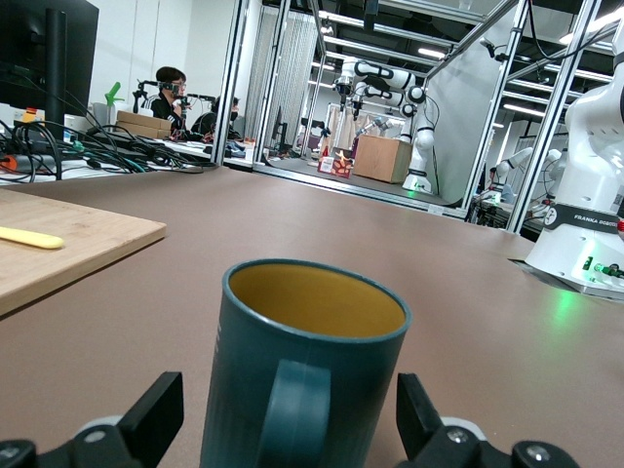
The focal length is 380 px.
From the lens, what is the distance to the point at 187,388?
224 mm

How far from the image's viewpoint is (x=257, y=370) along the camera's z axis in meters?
0.123

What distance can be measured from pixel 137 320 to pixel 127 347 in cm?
3.8

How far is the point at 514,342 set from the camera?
1.320ft

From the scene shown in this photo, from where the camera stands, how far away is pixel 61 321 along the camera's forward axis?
0.859 ft

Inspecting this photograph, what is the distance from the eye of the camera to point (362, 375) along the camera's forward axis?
12.3cm

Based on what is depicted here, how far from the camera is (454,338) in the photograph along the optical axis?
377 mm

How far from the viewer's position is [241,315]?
12.7cm

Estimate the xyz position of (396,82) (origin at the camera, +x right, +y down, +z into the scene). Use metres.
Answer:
(0.504, -0.967, 2.335)

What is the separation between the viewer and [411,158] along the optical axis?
8.289 ft

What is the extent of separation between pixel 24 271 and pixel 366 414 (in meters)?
0.287

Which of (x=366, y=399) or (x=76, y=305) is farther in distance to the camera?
(x=76, y=305)

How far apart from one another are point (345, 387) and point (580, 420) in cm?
26.3

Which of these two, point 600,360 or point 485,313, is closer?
point 600,360

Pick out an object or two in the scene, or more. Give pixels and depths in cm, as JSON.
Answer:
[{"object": "cup", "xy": [302, 371], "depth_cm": 11.5}]

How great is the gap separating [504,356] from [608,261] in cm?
49.5

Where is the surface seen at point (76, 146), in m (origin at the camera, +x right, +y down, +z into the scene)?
(-0.583, -0.224, 0.916)

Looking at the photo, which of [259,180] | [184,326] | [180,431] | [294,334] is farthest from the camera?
[259,180]
